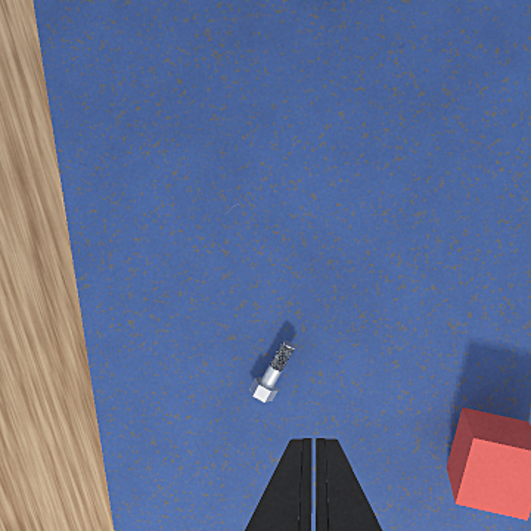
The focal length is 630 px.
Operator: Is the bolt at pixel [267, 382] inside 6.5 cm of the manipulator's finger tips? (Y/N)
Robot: N
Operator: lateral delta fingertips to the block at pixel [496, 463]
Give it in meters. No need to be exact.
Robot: right by 0.07 m
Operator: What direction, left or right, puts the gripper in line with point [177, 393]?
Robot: left
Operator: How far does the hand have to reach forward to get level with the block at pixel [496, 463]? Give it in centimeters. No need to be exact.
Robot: 7 cm
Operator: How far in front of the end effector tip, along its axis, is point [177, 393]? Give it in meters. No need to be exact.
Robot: 0.11 m
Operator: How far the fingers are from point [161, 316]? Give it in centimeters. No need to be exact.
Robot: 12 cm
